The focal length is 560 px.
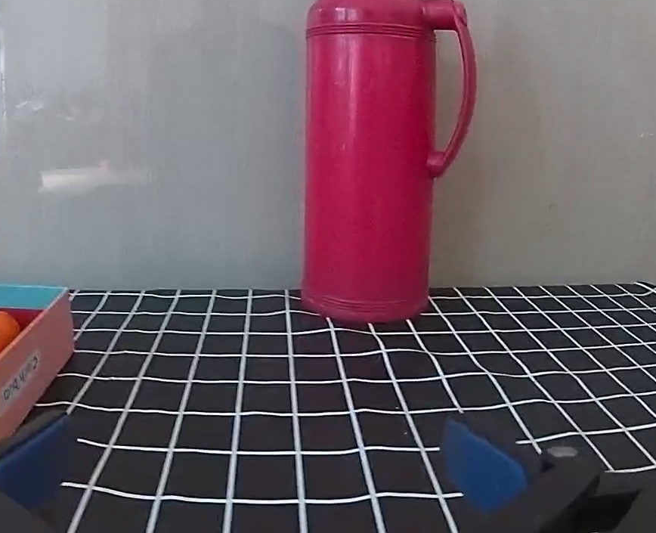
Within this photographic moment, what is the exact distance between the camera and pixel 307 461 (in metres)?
0.323

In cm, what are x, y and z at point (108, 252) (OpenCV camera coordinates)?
(-25.8, -1.7, 62.9)

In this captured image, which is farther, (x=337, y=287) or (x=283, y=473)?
(x=337, y=287)

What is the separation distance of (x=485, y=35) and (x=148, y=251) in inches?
18.60

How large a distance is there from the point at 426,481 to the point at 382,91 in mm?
340

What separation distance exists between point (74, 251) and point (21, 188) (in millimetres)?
103

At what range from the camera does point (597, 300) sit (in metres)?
0.617

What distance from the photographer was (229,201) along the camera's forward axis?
0.629m

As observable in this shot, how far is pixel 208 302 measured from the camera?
0.581 meters

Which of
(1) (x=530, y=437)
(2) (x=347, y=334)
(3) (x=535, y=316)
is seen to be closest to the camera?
(1) (x=530, y=437)

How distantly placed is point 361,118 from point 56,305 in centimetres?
31.0

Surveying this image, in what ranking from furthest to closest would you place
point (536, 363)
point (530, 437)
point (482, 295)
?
point (482, 295)
point (536, 363)
point (530, 437)

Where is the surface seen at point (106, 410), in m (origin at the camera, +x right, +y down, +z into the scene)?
(-0.152, 0.100, 0.360)

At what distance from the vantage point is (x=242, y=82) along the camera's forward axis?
1.961 ft

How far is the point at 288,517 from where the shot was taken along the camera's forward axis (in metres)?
0.272

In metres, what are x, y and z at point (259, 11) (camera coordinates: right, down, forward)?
(-0.070, -0.284, 0.579)

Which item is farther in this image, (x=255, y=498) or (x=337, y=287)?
(x=337, y=287)

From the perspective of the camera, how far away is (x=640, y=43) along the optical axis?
0.621 metres

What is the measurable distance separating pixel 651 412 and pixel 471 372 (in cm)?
15.3

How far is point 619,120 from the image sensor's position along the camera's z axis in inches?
25.35

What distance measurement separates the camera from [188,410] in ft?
1.215

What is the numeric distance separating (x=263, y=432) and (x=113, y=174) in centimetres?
39.2

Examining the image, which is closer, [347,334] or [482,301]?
[347,334]
